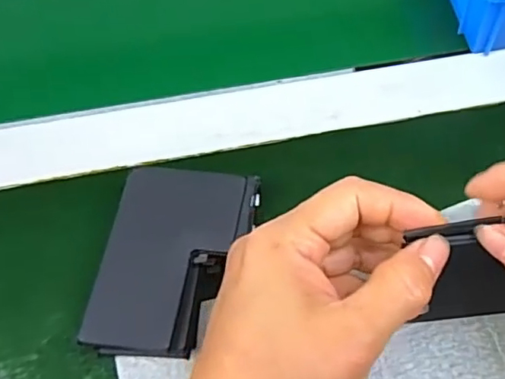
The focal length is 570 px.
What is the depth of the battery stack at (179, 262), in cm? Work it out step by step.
Endpoints: (200, 171), (141, 356)
Physical span ≈ 9.5 cm
Apparent span = √((200 - 141)² + (356 - 171)²) = 194 px
Distance = focal length × physical span / apparent span = 570 × 9.5 / 194 = 27.9 cm
